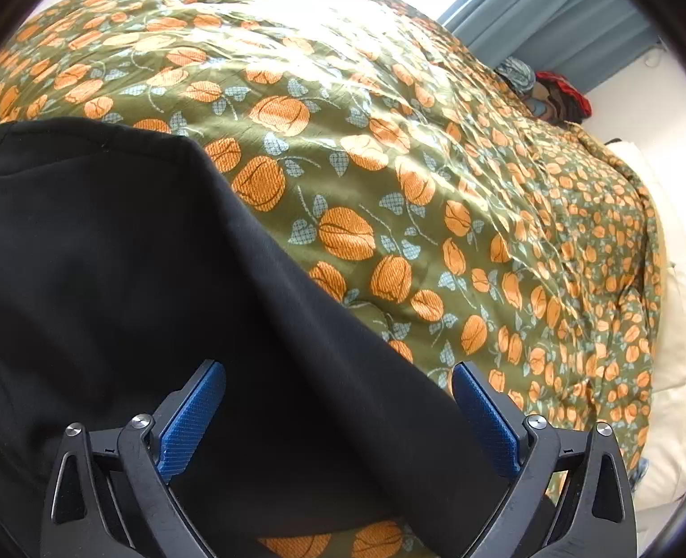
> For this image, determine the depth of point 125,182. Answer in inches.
Depth: 4.7 inches.
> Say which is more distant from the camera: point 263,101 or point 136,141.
My answer is point 263,101.
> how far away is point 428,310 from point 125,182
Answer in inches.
Just about 9.1 inches.
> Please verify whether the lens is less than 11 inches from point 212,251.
yes
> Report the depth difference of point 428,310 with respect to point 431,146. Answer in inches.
Around -2.8 inches, I think.
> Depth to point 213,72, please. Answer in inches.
About 6.7 inches from the camera.
